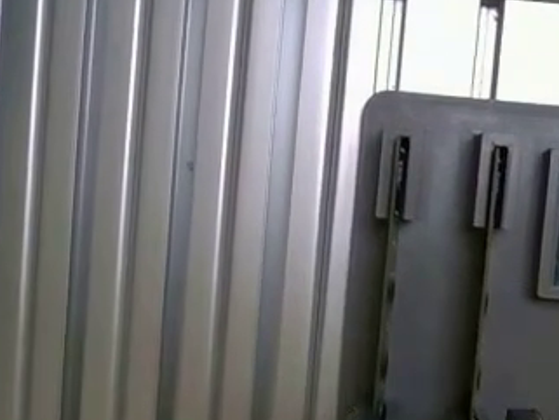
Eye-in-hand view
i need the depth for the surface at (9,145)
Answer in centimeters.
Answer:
30.2cm
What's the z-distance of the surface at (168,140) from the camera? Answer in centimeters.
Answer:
29.1cm
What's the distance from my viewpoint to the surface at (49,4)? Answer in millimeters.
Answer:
298mm
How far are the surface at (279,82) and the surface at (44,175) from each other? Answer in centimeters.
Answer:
10.4cm
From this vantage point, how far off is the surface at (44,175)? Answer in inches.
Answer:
11.8in
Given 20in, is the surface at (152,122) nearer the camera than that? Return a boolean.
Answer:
true
